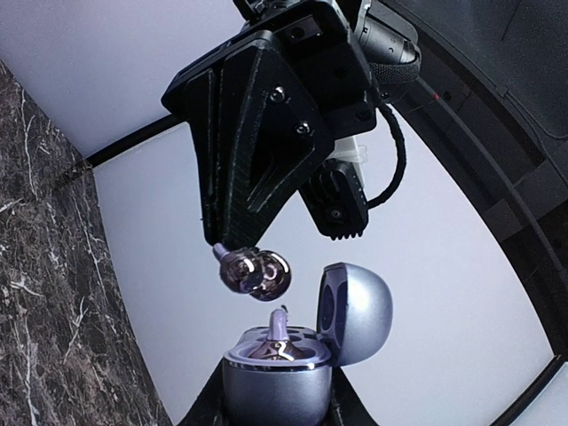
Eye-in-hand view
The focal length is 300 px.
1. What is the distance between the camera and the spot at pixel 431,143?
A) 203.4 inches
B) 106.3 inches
B)
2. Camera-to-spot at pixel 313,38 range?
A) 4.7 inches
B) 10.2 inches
A)
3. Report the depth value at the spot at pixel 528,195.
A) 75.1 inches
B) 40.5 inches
A)
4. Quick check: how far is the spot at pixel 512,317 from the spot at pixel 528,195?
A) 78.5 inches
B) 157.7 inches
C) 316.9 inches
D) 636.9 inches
A)
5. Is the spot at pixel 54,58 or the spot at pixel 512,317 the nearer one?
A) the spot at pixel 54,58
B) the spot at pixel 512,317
A)
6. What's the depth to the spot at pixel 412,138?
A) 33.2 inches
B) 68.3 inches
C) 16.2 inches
A)
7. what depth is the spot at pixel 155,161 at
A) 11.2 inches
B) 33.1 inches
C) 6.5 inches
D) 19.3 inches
B)
